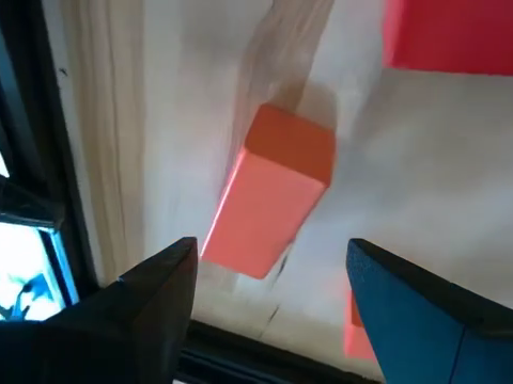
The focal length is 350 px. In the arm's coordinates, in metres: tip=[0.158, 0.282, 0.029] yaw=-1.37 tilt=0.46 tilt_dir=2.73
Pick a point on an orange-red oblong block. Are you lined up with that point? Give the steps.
Orange-red oblong block: pixel (270, 192)
Going straight down, the gripper lands at: (285, 231)
Error right in the image ~ -0.005 m
Error up in the image ~ 0.016 m
Image right, in the arm's axes = (cos(yaw), sin(yaw)) = (cos(-1.37), sin(-1.37)) = (0.199, -0.980)
Image up, in the arm's axes = (-sin(yaw), cos(yaw)) = (0.980, 0.199)
Move = error right * image right + error up * image up = -0.005 * (0.199, -0.980) + 0.016 * (0.980, 0.199) = (0.015, 0.008) m
Goal = tip + move = (0.158, 0.282) + (0.015, 0.008) = (0.173, 0.290) m
Distance to move = sqrt(0.015**2 + 0.008**2) = 0.017 m
Lined up (within 0.02 m)? 0.017 < 0.02, so yes
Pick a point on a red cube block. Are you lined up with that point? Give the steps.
Red cube block: pixel (468, 31)
Going straight down, the gripper lands at: (285, 231)
Error right in the image ~ 0.033 m
Error up in the image ~ 0.066 m
Image right, in the arm's axes = (cos(yaw), sin(yaw)) = (cos(-1.37), sin(-1.37)) = (0.199, -0.980)
Image up, in the arm's axes = (-sin(yaw), cos(yaw)) = (0.980, 0.199)
Move = error right * image right + error up * image up = 0.033 * (0.199, -0.980) + 0.066 * (0.980, 0.199) = (0.071, -0.019) m
Goal = tip + move = (0.158, 0.282) + (0.071, -0.019) = (0.229, 0.263) m
Distance to move = sqrt(0.071**2 + (-0.019)**2) = 0.073 m
Lined up (within 0.02 m)? 0.073 >= 0.02, so no
